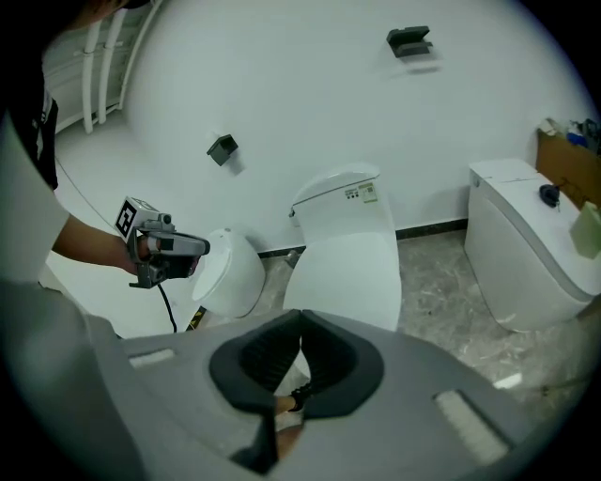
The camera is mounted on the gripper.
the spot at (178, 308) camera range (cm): 116.2
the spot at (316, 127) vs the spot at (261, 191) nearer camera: spot at (316, 127)
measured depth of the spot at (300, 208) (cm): 60.9
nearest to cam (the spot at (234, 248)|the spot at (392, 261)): spot at (392, 261)
